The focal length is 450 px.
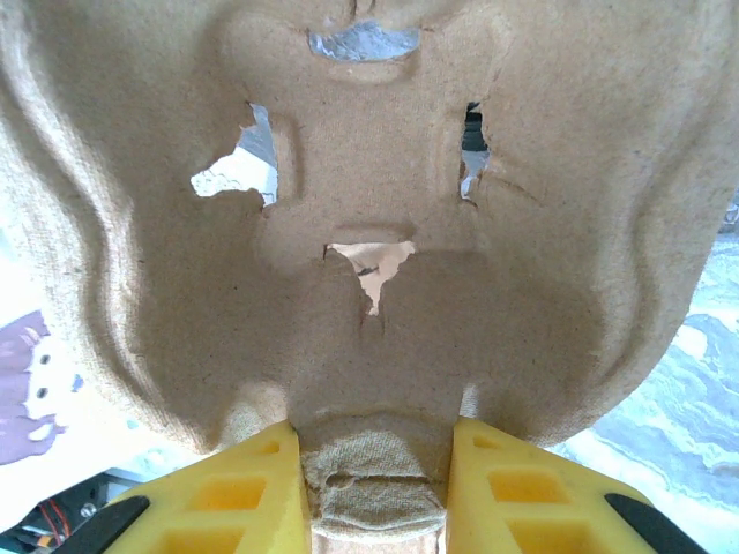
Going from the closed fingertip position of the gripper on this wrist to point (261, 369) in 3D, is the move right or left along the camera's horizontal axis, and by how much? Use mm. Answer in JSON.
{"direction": "left", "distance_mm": 25}

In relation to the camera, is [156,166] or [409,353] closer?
[156,166]

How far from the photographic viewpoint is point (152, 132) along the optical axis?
7.8 cm

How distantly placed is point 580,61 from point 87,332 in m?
0.095

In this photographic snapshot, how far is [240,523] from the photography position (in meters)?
0.058

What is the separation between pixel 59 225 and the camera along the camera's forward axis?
67 millimetres

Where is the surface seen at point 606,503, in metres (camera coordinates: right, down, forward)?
(0.032, 0.031, 0.060)

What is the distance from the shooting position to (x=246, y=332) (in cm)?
10.1

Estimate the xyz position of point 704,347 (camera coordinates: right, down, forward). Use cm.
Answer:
(25.8, 5.4, 34.4)

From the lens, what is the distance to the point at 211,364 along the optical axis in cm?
9.4

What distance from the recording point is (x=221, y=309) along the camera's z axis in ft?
0.323

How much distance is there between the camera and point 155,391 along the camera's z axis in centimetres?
8.3

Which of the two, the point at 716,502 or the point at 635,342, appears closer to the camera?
the point at 635,342

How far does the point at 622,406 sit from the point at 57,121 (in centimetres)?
40.3

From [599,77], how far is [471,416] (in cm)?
6.8

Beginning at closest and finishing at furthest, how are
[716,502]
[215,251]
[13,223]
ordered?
[13,223] < [215,251] < [716,502]

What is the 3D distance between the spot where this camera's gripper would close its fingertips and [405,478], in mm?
9

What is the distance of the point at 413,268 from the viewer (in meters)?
0.113

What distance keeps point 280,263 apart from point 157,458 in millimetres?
441

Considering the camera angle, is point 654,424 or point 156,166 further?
point 654,424

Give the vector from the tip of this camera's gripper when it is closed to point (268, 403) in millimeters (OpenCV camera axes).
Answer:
(-23, -8, 4)

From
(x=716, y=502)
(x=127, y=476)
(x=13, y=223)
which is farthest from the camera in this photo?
(x=127, y=476)

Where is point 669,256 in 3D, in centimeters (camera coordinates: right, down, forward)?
(5.1, -0.4, 7.7)

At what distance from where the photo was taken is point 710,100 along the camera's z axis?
66mm

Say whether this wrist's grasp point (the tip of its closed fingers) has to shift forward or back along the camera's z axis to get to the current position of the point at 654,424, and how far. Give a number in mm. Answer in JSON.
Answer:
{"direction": "forward", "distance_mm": 258}

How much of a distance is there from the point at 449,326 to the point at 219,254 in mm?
54
